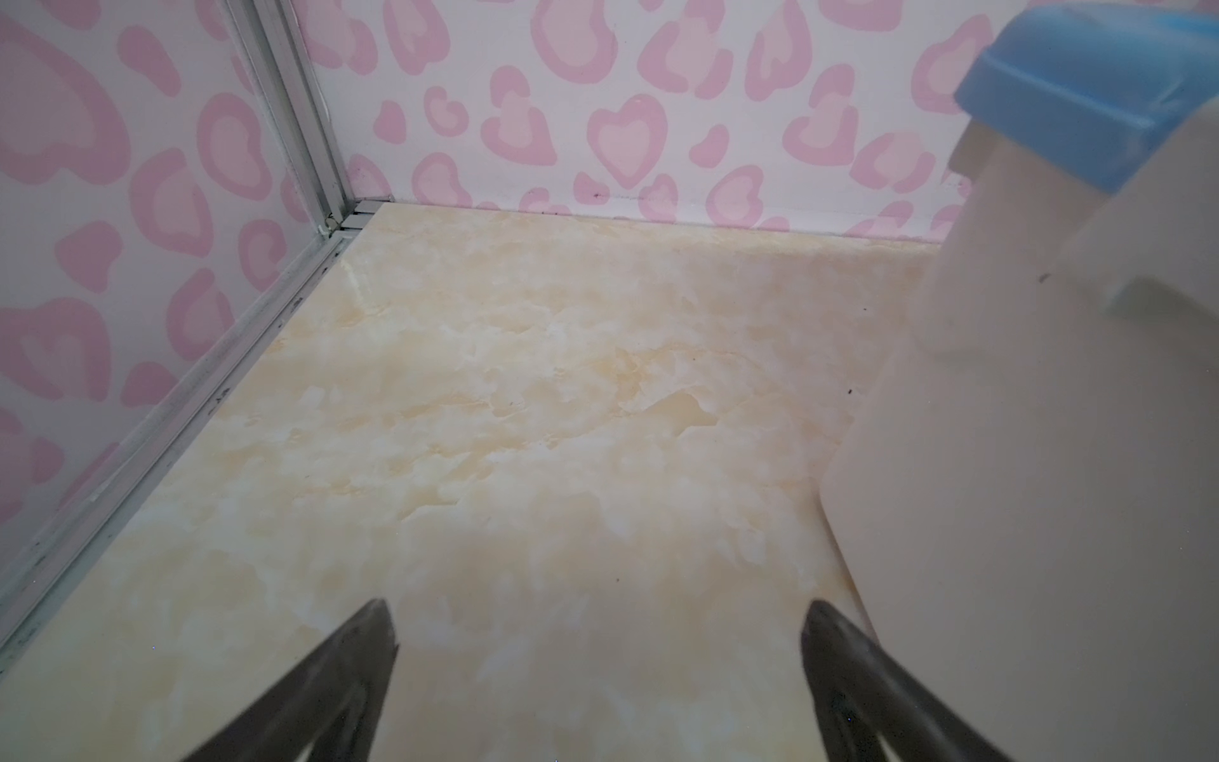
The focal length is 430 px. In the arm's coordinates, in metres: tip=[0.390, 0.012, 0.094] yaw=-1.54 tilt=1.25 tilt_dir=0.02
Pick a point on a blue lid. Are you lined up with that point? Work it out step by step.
Blue lid: pixel (1089, 77)
Where the gripper would land if lowered straight down: (576, 709)
Gap right in the image ≈ 0.096 m
Gap up in the image ≈ 0.070 m
Image right, in the arm's axes = (cos(yaw), sin(yaw)) = (cos(-1.54), sin(-1.54)) = (0.031, -1.000)
Image up, in the arm's axes = (-sin(yaw), cos(yaw)) = (1.000, 0.031)
Move = gap right * image right + gap up * image up = 0.096 * (0.031, -1.000) + 0.070 * (1.000, 0.031) = (0.073, -0.094) m
New position = tip + move = (0.390, 0.012) + (0.073, -0.094) = (0.463, -0.082) m
Distance to move = sqrt(0.073^2 + (-0.094)^2) = 0.119 m
Lined up (within 0.02 m)? 0.119 >= 0.02, so no
